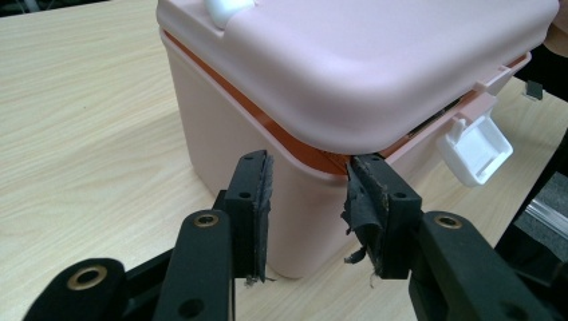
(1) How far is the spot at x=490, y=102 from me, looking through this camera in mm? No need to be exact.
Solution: 154 millimetres
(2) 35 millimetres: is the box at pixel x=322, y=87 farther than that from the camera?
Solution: yes
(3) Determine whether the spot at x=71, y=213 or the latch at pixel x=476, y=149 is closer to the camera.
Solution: the latch at pixel x=476, y=149
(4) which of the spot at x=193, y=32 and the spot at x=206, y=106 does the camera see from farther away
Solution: the spot at x=206, y=106
